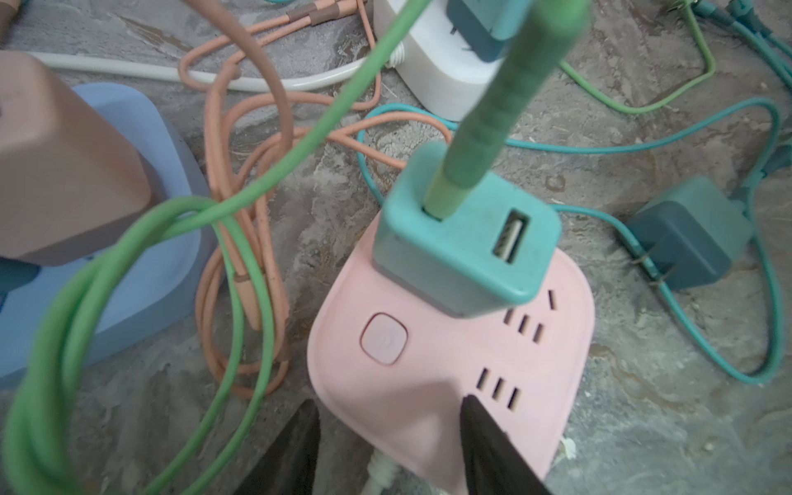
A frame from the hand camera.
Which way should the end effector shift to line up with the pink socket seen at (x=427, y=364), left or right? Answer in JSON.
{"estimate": "right"}
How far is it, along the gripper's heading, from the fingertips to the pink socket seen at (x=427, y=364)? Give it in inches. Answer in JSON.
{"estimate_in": 0.4}
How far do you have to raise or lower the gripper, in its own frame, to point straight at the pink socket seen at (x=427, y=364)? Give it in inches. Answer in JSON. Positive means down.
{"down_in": -0.5}
